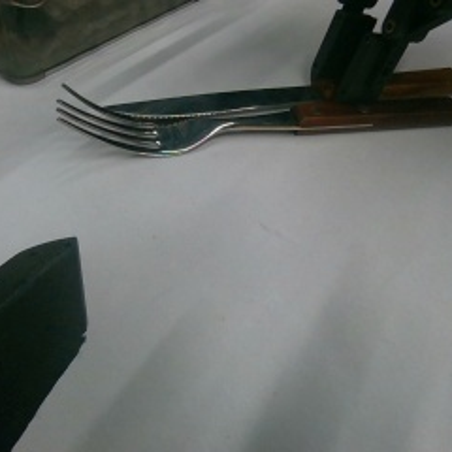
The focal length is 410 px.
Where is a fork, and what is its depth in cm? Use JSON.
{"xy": [161, 136], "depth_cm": 18.0}
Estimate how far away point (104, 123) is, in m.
0.180
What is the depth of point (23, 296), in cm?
6.8
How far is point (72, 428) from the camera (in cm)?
10.9
